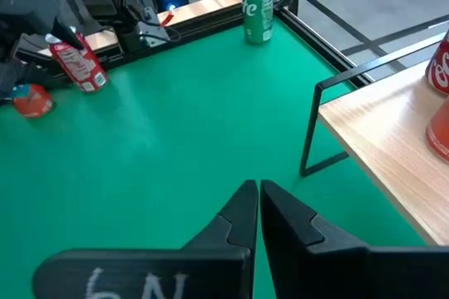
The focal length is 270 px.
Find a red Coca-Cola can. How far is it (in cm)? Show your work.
Position in the image: (78, 61)
Endpoints: (63, 69), (91, 49)
Apparent size = sqrt((91 - 63)^2 + (69 - 49)^2) = 34 px
Physical size: about 6.5 cm
Distance from the camera = focal length * physical size / apparent size = 270 * 6.5 / 34 = 51.6 cm
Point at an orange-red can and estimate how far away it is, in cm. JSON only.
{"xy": [32, 100], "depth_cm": 51.1}
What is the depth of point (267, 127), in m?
0.479
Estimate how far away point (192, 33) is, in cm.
65.1
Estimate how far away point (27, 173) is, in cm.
46.4
